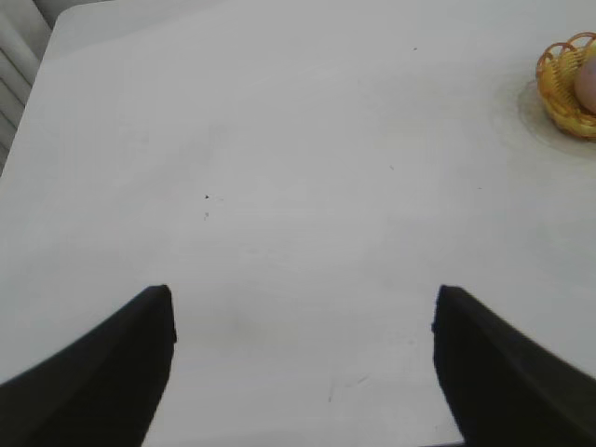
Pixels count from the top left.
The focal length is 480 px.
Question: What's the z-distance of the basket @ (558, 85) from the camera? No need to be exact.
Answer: 44 cm

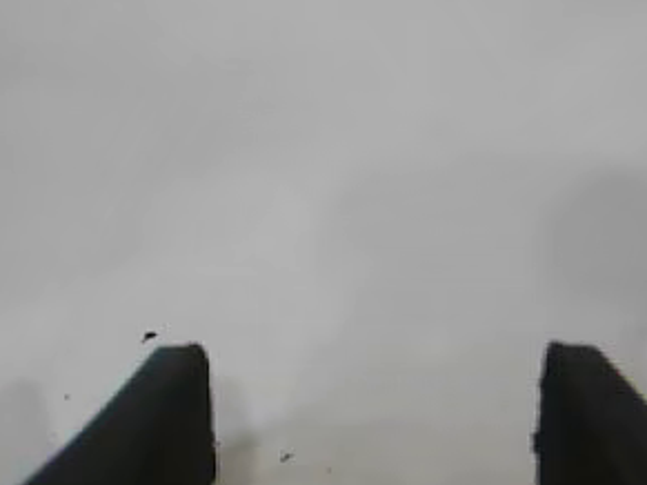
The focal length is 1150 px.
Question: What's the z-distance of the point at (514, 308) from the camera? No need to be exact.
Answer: 27 cm

